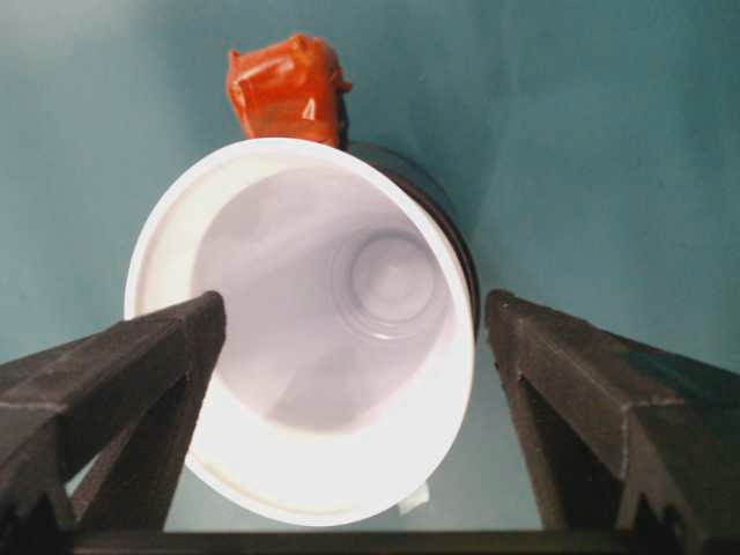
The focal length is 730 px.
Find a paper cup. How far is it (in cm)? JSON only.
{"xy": [318, 335], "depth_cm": 21.0}
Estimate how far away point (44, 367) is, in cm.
7.6
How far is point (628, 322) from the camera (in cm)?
23.7
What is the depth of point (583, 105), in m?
0.218
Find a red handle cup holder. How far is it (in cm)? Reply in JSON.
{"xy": [287, 87], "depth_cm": 15.4}
